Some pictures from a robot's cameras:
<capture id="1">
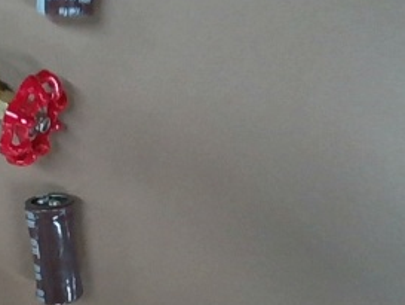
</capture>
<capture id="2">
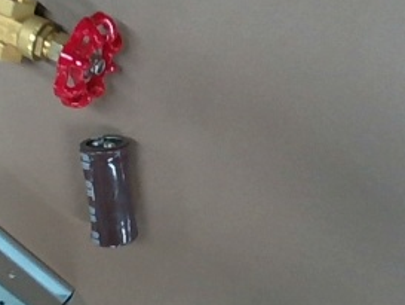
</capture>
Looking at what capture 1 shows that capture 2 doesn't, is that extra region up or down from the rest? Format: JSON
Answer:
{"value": "up"}
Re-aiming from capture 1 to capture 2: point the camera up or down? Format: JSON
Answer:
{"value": "down"}
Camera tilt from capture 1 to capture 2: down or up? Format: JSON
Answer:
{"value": "down"}
